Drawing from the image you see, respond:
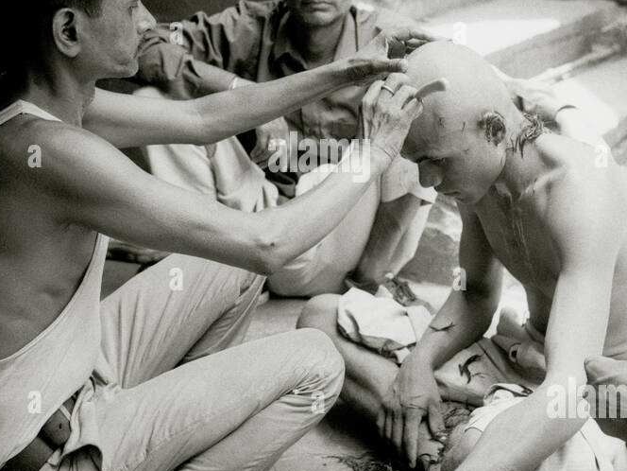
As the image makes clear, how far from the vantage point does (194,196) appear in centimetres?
297

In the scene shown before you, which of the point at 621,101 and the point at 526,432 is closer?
the point at 526,432

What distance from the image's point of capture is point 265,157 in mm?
5142

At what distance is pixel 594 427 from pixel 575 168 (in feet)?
2.27

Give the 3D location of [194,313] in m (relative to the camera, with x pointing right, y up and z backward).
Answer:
(-0.37, -0.24, -3.80)

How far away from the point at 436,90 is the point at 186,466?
1.20 m

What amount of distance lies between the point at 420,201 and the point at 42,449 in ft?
7.61

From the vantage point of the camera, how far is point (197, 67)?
485 cm

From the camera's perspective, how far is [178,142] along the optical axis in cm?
390

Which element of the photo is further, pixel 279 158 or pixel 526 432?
pixel 279 158

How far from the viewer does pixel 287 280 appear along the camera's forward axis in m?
5.05

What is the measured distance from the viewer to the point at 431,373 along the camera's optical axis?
373cm

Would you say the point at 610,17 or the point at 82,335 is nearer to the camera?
the point at 82,335

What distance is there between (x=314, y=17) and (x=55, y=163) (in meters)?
2.23

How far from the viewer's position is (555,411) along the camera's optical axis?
9.83 feet

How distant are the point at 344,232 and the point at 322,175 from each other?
0.25 meters

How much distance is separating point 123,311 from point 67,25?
1009mm

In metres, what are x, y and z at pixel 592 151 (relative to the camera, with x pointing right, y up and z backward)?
(0.77, 0.23, -3.35)

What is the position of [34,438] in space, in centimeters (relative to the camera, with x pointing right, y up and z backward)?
(-70, -51, -307)

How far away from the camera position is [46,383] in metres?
3.04

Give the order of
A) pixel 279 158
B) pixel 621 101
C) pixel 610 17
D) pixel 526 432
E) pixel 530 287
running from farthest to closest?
pixel 610 17
pixel 621 101
pixel 279 158
pixel 530 287
pixel 526 432

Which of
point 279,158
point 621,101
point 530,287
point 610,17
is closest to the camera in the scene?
point 530,287

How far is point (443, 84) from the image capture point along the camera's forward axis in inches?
125
